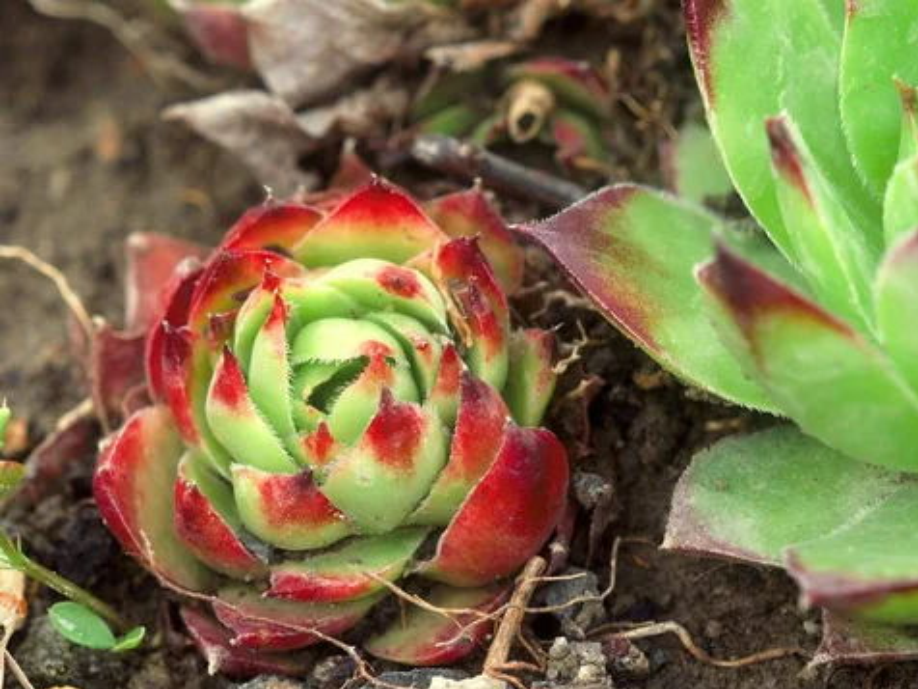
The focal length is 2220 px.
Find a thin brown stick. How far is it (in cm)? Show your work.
Pixel: (697, 649)
Edge pixels: (604, 628), (809, 655)
Span in pixels = sqrt((809 - 604)^2 + (655 - 628)^2) = 207 px
Actual span ≈ 1.7 cm
Distance = focal length * actual span / span in pixels = 2220 * 1.7 / 207 = 18.2 cm
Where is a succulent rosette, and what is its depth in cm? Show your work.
Pixel: (338, 427)
Edge pixels: (203, 647), (481, 195)
Span in pixels = sqrt((481 - 203)^2 + (647 - 195)^2) = 531 px
Actual span ≈ 4.4 cm
Distance = focal length * actual span / span in pixels = 2220 * 4.4 / 531 = 18.4 cm
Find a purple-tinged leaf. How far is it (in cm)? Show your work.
Pixel: (656, 278)
Edge pixels: (577, 203), (774, 404)
Span in pixels = sqrt((774 - 577)^2 + (404 - 203)^2) = 281 px
Actual span ≈ 2.3 cm
Distance = focal length * actual span / span in pixels = 2220 * 2.3 / 281 = 18.2 cm
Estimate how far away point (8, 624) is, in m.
0.185
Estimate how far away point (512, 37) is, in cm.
22.1
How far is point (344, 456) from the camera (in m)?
0.176
